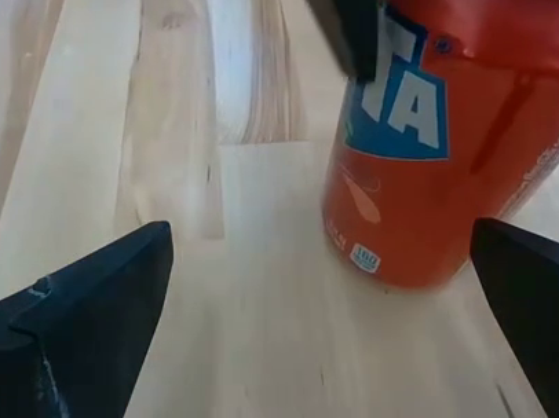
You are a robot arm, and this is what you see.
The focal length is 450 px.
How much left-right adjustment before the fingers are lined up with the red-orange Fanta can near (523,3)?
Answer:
right by 0.033 m
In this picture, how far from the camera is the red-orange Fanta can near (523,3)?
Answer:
about 0.083 m
